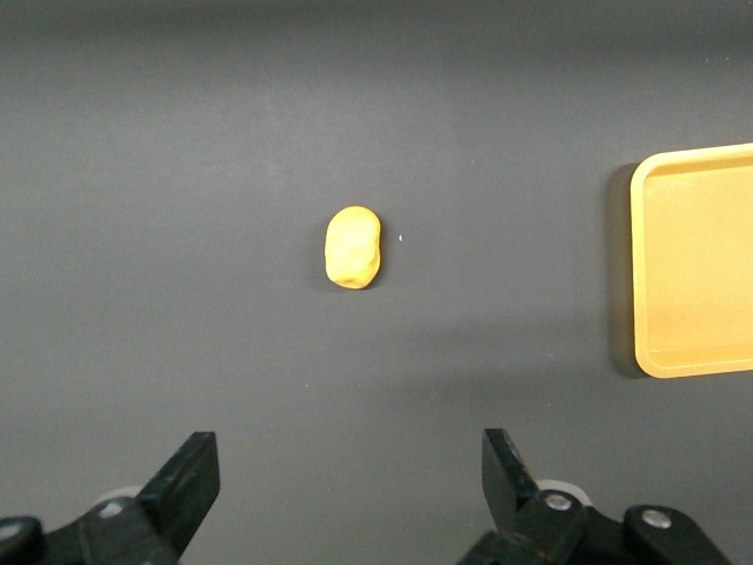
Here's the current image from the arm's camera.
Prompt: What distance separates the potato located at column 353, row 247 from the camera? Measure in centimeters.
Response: ~50.8 centimeters

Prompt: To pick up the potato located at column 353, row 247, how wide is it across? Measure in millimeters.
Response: ~62 millimeters

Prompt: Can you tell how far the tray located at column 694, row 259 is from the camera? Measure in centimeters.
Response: ~54.2 centimeters

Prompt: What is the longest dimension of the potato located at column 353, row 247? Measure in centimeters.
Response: ~9.4 centimeters

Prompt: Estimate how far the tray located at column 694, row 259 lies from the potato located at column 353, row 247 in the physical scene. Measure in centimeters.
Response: ~40.8 centimeters

